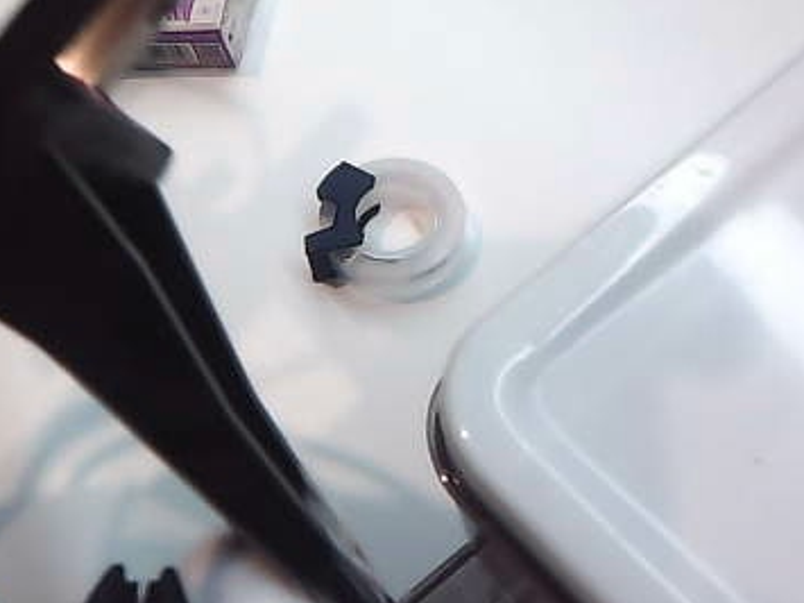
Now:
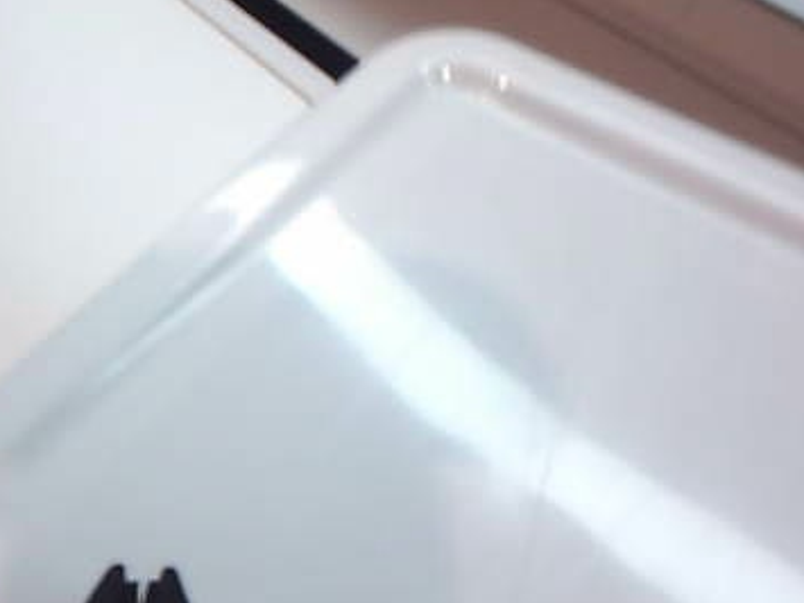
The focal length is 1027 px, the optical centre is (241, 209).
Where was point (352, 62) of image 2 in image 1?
out of view
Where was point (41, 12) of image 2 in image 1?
out of view
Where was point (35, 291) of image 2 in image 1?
[515, 102]
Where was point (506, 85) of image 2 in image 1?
out of view
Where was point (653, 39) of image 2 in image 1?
out of view
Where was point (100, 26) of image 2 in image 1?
out of view
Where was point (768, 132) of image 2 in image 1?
out of view
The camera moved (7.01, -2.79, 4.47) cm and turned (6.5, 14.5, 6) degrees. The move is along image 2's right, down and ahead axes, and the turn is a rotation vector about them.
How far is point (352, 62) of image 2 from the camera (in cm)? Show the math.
Match in image 1: out of view, so can't triangulate
Estimated depth ~ 40.2 cm
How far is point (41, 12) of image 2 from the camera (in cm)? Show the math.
Match in image 1: out of view, so can't triangulate
Estimated depth ~ 44.6 cm
